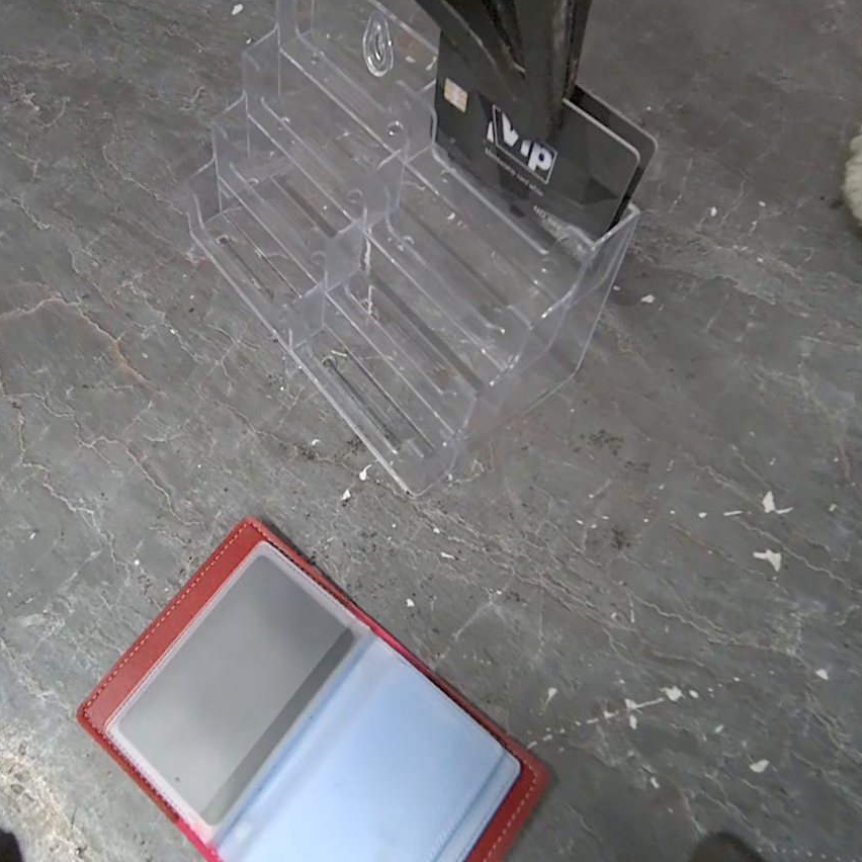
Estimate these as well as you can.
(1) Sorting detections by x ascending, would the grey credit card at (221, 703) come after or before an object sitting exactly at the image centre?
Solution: before
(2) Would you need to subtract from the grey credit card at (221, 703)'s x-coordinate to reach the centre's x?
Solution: no
